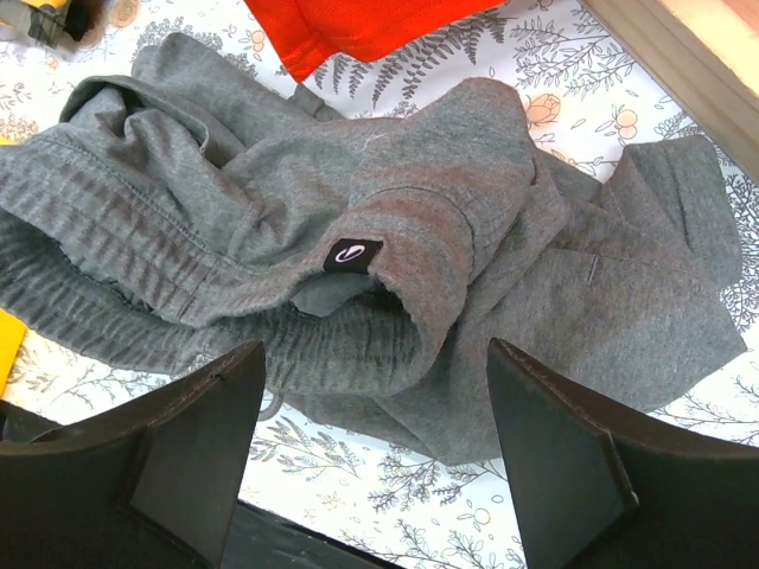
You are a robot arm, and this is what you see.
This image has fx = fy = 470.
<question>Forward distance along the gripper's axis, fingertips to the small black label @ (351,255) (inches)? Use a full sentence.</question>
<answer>The small black label @ (351,255) lies ahead of the gripper tips, along the gripper axis, by 1.1 in.</answer>
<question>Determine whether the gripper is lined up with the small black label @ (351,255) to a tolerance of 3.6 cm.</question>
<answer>Yes</answer>
